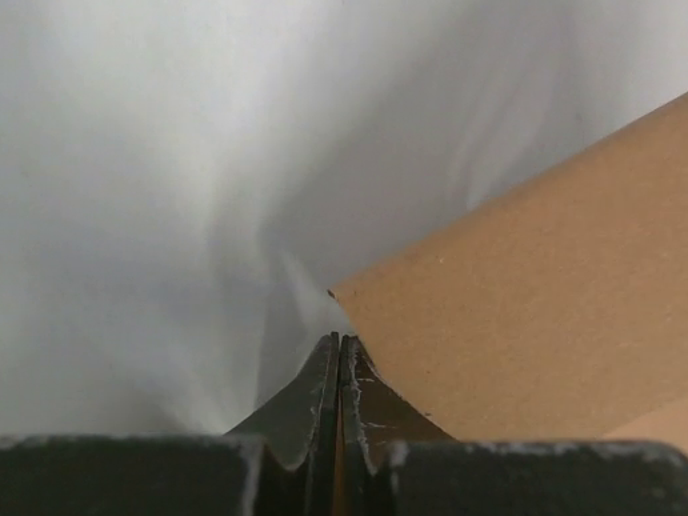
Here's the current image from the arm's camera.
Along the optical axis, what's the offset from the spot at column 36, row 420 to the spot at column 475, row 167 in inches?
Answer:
Around 2.8 inches deeper.
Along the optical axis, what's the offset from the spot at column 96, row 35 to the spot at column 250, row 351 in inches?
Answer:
Around 1.3 inches deeper.
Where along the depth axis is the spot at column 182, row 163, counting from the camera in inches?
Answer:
The depth is 4.9 inches.
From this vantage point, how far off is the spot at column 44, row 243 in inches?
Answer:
It's about 4.2 inches away.
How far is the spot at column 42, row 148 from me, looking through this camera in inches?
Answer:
Its depth is about 4.1 inches.
